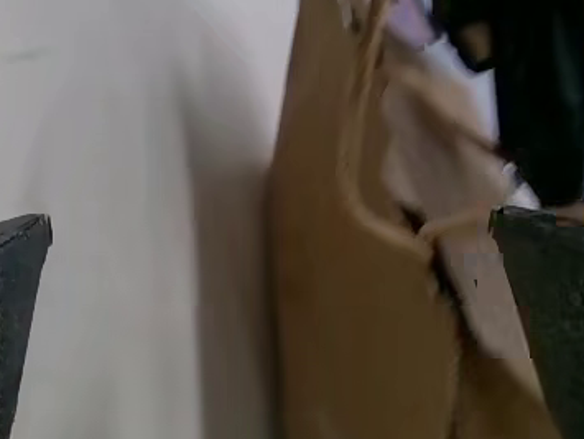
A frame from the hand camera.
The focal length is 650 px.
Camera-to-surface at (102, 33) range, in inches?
9.8 inches
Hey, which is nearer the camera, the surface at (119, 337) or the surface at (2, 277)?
The surface at (2, 277)
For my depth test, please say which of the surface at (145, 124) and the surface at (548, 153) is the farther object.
The surface at (145, 124)
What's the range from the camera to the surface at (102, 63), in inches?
9.4 inches
